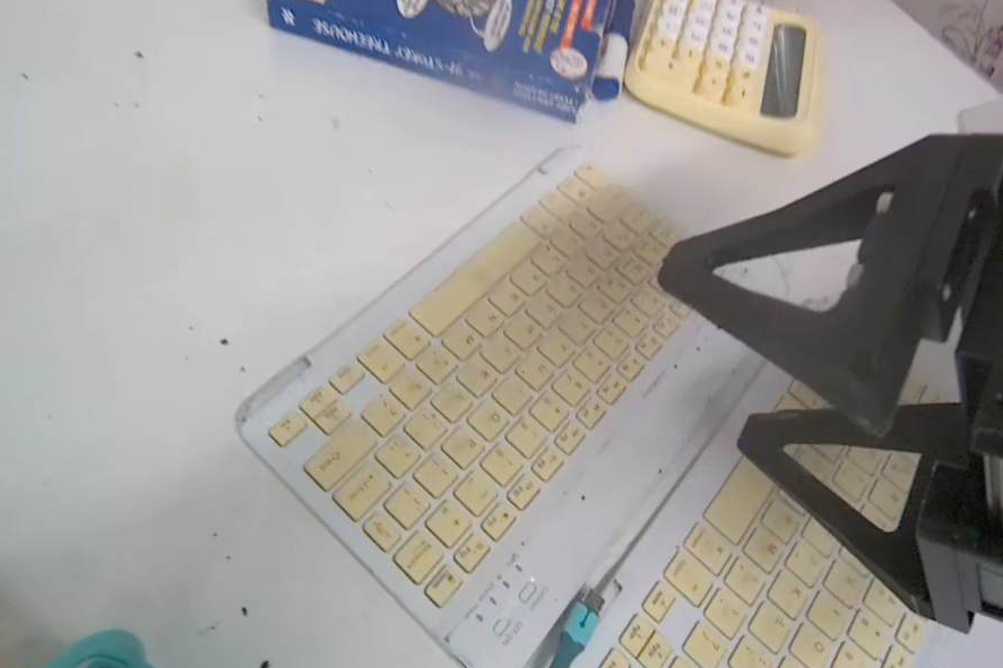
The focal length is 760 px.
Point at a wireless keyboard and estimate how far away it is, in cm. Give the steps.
Pixel: (490, 428)
Edge pixels: (404, 278), (640, 527)
Size in the image = √((640 - 404)² + (527 - 278)²) = 343 px
Real size ≈ 15.6 cm
Depth = focal length · real size / size in the image = 760 · 15.6 / 343 = 34.6 cm
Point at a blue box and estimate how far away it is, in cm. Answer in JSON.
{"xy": [475, 0], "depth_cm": 47.0}
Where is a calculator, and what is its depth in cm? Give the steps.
Pixel: (724, 57)
Edge pixels: (640, 32), (823, 97)
Size in the image = √((823 - 640)² + (97 - 32)²) = 194 px
Real size ≈ 12.4 cm
Depth = focal length · real size / size in the image = 760 · 12.4 / 194 = 48.6 cm
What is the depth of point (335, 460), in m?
0.317
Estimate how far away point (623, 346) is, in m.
0.376
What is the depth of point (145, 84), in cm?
41.6
